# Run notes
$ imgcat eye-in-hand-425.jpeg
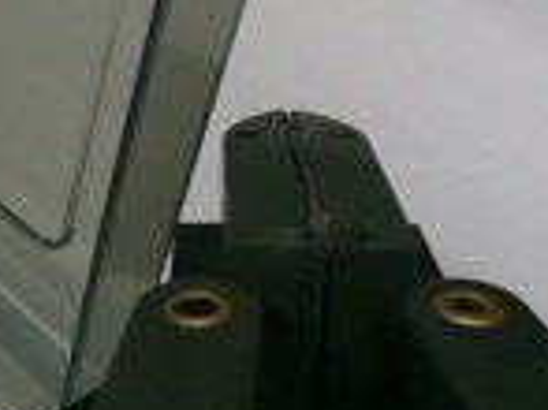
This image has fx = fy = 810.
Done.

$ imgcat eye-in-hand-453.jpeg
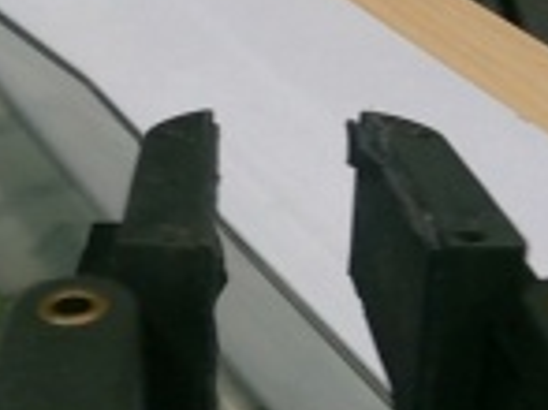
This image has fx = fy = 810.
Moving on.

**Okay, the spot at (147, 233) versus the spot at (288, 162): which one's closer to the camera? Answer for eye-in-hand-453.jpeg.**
the spot at (147, 233)

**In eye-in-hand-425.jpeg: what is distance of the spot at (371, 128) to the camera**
0.164 meters

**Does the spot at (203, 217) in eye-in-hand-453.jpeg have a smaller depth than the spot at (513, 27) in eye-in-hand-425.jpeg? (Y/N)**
Y

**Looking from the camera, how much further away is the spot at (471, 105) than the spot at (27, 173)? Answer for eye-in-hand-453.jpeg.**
0.251 meters

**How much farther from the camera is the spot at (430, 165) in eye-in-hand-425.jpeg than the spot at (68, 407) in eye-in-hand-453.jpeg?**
0.101 meters

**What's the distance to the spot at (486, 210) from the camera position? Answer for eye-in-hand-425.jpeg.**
0.153 meters

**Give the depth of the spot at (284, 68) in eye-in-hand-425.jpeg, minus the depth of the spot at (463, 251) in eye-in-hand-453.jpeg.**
0.097 meters

